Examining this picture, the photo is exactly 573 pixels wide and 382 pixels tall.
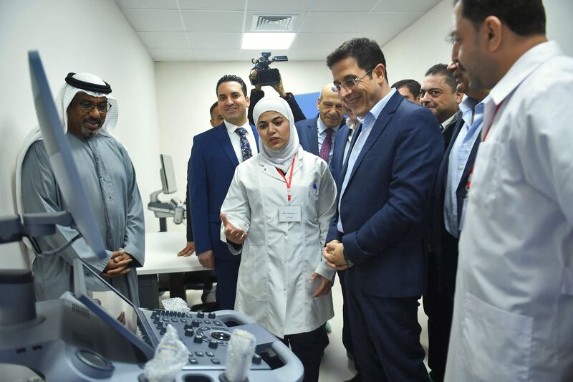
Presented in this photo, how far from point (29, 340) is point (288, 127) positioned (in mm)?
1427

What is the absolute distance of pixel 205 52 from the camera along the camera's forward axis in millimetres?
5375

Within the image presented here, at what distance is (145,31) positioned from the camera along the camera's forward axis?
14.5 ft

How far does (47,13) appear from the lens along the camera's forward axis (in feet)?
6.51

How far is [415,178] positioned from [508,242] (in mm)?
531

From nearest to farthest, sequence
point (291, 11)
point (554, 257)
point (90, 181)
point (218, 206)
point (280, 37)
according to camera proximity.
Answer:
1. point (554, 257)
2. point (90, 181)
3. point (218, 206)
4. point (291, 11)
5. point (280, 37)

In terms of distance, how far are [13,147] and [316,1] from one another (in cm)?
320

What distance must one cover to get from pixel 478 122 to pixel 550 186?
0.86m

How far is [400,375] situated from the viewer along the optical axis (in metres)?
1.35

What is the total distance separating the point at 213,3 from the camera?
12.2 feet

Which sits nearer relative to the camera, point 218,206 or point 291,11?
point 218,206

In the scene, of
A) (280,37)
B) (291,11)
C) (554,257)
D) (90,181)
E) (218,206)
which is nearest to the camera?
(554,257)

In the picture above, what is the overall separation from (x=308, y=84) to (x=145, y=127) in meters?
2.75

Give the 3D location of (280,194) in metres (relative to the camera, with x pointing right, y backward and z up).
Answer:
(-0.03, -1.71, -0.02)

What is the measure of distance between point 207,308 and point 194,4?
2875 mm

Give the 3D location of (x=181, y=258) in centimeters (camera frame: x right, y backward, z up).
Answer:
(-64, -232, -41)

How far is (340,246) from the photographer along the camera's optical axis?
1.44 metres

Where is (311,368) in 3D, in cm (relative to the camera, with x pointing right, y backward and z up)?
(11, -171, -80)

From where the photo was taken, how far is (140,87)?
4.54 meters

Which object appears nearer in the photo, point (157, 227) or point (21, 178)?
point (21, 178)

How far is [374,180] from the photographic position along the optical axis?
4.50 ft

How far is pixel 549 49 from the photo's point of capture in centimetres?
79

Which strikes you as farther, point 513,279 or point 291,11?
point 291,11
